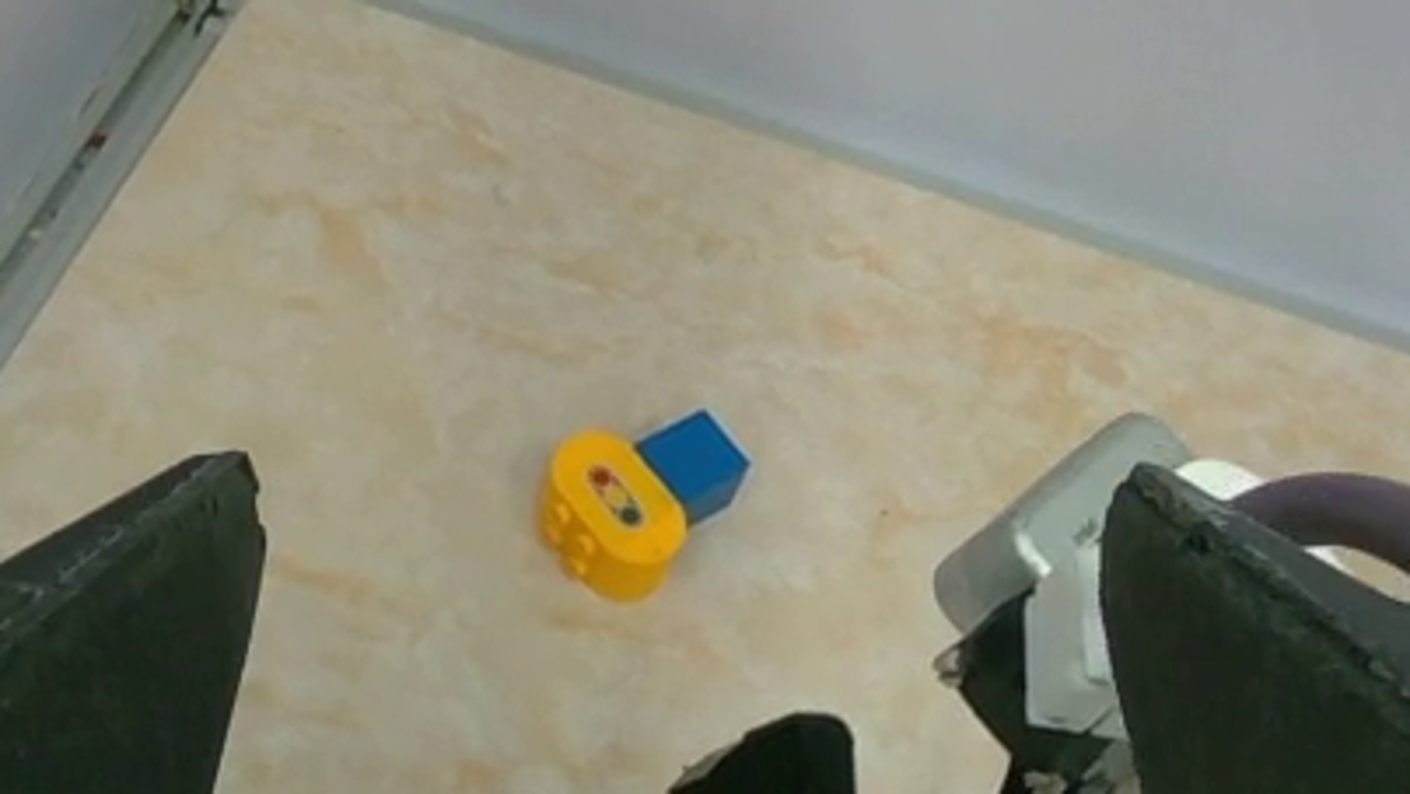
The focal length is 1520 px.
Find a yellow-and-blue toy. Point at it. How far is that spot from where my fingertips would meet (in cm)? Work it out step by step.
Where the fingertips would meet: pixel (664, 505), depth ≈ 14.9 cm
Yellow-and-blue toy: pixel (635, 491), depth ≈ 59.6 cm
Forward = object depth − fingertip depth = 59.6 − 14.9 = 44.7 cm
Right of the fingertips ≈ -1.2 cm
Down from the fingertips ≈ 5.3 cm
Straight-line distance = √(forward² + right² + down²) = √(44.7² + (-1.2)² + 5.3²) = 45.0 cm
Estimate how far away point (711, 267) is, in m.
0.727
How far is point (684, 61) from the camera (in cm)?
81.1
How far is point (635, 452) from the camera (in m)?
0.608
